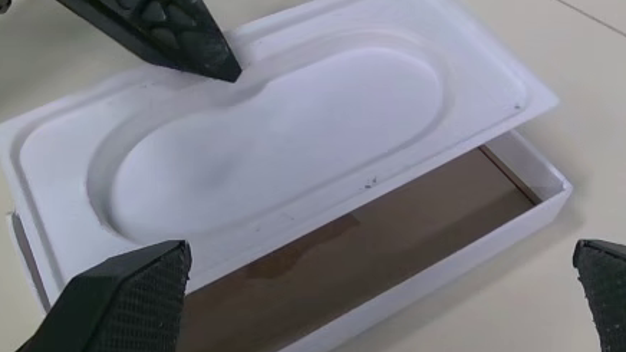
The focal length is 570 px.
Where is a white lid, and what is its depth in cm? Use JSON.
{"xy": [372, 84], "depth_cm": 18.8}
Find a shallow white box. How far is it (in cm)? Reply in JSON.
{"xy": [336, 184], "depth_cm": 16.2}
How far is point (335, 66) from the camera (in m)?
0.194
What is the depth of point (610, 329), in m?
0.091
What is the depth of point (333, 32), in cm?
19.4
